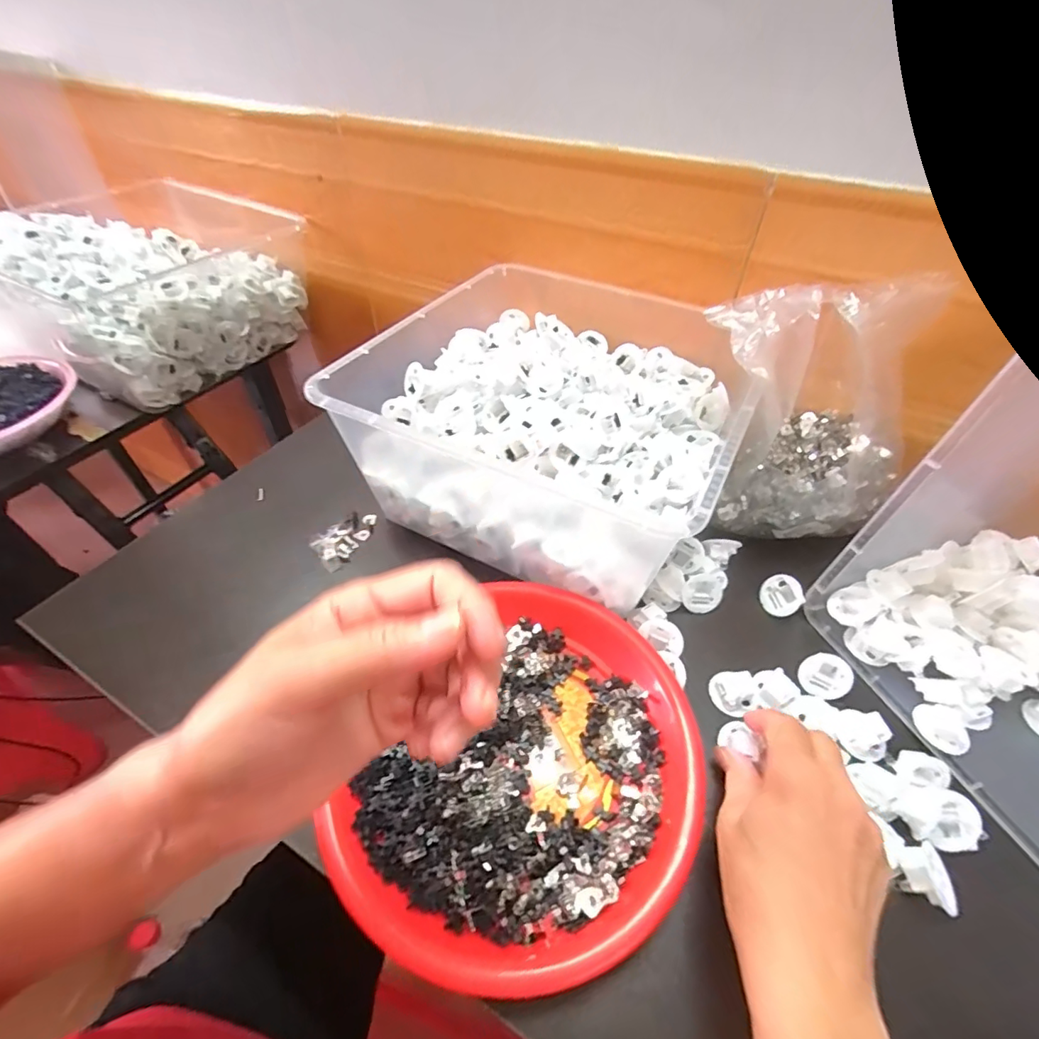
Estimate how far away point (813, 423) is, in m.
0.357
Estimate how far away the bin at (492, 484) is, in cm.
45.7
